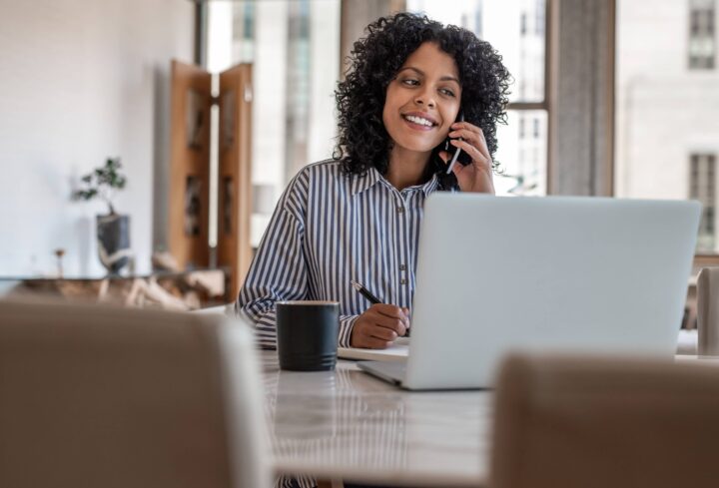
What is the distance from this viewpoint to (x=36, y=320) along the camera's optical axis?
0.68 m

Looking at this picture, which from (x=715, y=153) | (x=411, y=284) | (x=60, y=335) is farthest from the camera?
(x=715, y=153)

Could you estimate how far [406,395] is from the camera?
1.17 m

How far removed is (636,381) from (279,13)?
24.6 feet

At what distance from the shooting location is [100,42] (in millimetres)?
6301

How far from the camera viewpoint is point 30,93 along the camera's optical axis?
5.52m

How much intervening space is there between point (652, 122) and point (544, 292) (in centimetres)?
645

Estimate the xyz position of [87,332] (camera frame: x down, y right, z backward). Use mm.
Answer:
(64, -196, -668)

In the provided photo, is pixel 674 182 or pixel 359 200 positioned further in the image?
pixel 674 182

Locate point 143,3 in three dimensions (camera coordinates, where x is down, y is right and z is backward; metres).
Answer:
(-1.80, -1.62, -6.93)

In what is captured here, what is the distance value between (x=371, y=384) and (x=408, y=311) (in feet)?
1.56

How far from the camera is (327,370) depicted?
54.4 inches

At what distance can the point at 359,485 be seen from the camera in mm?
1634

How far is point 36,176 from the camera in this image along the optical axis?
220 inches

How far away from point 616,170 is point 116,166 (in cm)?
382

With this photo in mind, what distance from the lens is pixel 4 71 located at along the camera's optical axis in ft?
17.3

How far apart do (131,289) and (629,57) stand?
433 cm

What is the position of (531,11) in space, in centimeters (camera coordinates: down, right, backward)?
(-188, 139, -749)

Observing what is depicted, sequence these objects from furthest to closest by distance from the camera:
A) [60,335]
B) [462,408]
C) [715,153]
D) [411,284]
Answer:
[715,153], [411,284], [462,408], [60,335]

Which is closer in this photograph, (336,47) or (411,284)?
(411,284)

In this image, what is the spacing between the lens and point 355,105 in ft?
7.63

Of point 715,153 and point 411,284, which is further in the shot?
point 715,153

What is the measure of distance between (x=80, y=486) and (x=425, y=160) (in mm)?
1543
